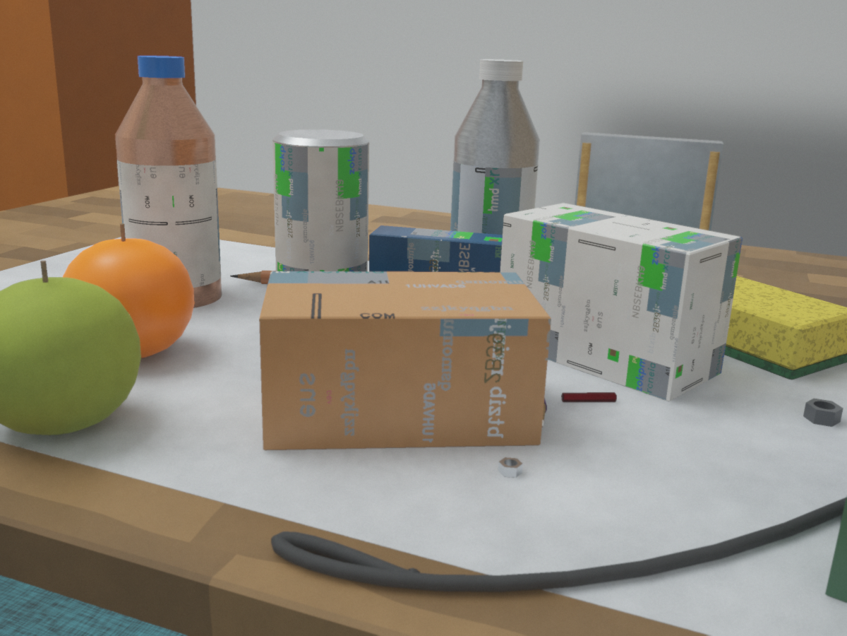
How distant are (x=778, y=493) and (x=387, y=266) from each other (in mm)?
281

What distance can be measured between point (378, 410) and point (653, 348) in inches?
6.59

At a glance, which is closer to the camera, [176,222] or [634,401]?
[634,401]

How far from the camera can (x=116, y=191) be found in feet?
3.293

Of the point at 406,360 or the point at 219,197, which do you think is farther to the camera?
the point at 219,197

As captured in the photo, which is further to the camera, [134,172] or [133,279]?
[134,172]

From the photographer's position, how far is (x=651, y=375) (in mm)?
473

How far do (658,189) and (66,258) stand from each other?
216.7 centimetres

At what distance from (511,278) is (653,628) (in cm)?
21.0

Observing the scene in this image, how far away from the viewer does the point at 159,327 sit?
478 millimetres

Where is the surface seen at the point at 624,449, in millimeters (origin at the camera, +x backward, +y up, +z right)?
(-413, -64, 99)

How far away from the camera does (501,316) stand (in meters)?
0.390

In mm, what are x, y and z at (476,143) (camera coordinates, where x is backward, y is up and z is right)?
(-580, 120, 36)

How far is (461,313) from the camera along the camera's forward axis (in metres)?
0.392

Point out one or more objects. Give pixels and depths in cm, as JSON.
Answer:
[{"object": "nut", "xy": [823, 412], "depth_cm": 44.4}]

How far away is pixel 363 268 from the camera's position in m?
0.598

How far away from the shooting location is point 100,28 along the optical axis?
1.478 m

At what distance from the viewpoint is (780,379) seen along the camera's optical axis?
50.6 centimetres
